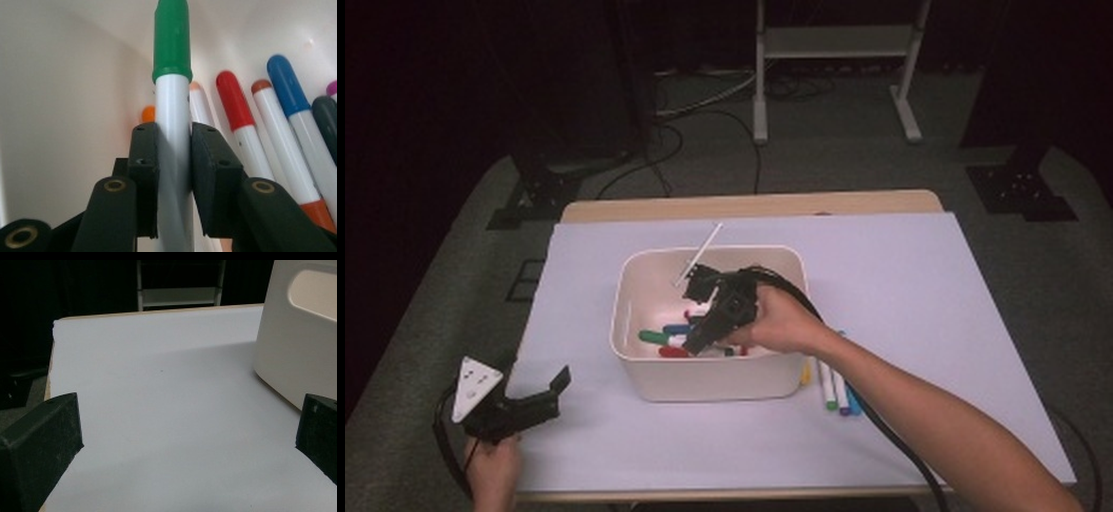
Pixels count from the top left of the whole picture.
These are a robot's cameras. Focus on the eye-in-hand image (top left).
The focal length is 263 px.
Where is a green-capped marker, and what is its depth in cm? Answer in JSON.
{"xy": [172, 52], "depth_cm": 11.5}
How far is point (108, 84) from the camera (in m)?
0.17
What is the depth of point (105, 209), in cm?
6.0
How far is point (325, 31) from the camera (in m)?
0.19
